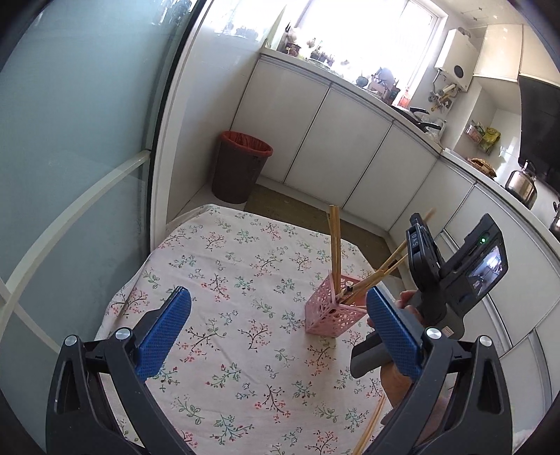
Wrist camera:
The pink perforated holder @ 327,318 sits 32.4 centimeters from the camera.
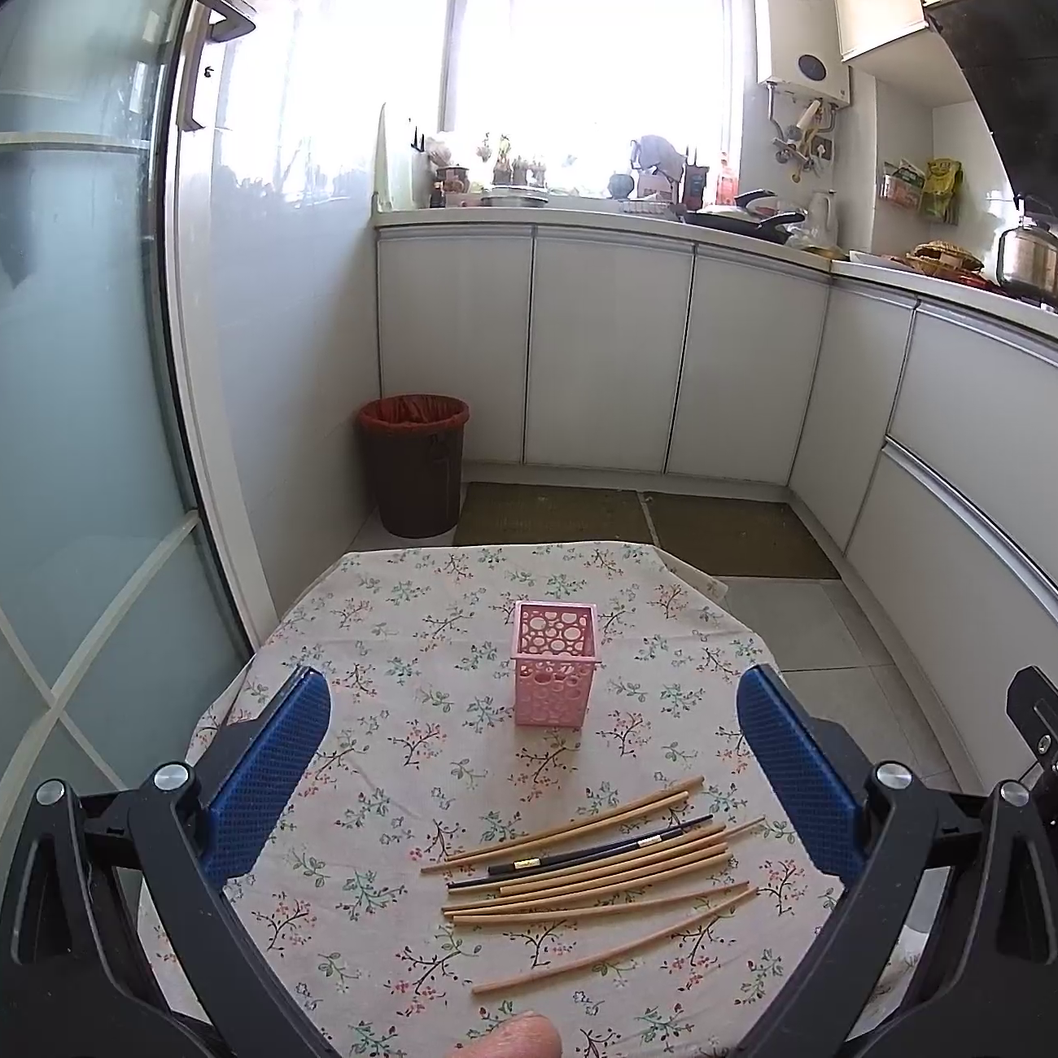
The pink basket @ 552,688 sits 43.1 centimeters from the camera.
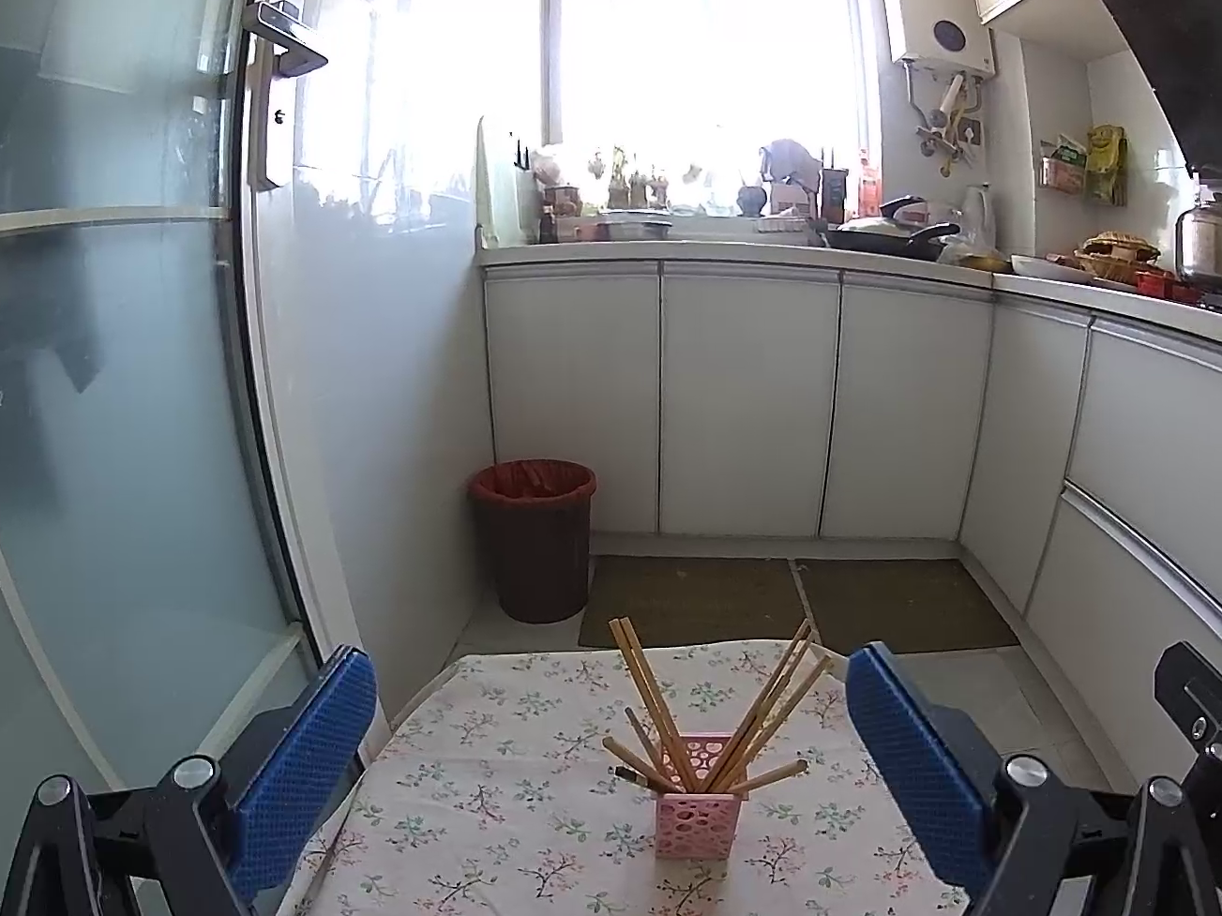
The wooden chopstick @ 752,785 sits 38.1 centimeters from the camera.
